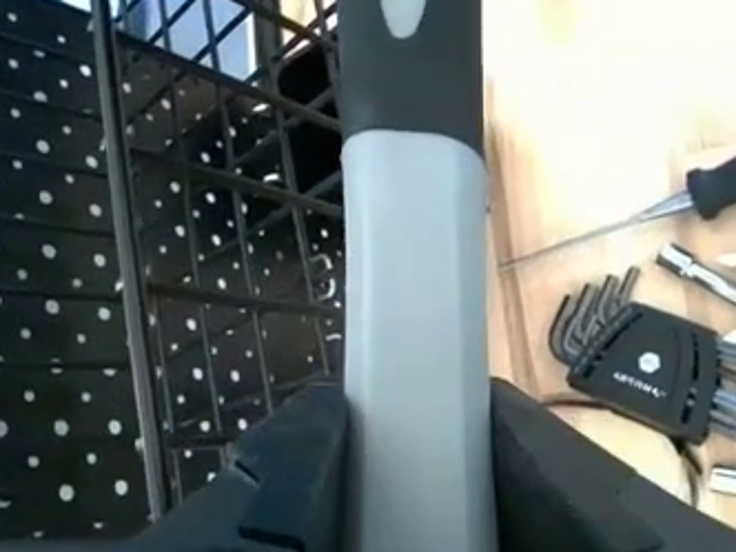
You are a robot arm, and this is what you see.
Input: Tell me the distance from the viewpoint to the spot at pixel (510, 134). [centimetres]
Output: 54.1
Input: Measure the straight-line distance from the grey-and-black handle @ (417, 333) to the spot at pixel (475, 180). [centimetres]
Output: 2.4
Input: Tell me the distance between the camera and the grey-and-black handle @ (417, 333). [centimetres]
Output: 9.4
Input: Say whether the spot at pixel (728, 18) is located less than 100 cm from the camera that shot this. Yes or no?
Output: Yes.
Input: What is the depth value of the spot at pixel (610, 440)? [centimetres]
Output: 46.3
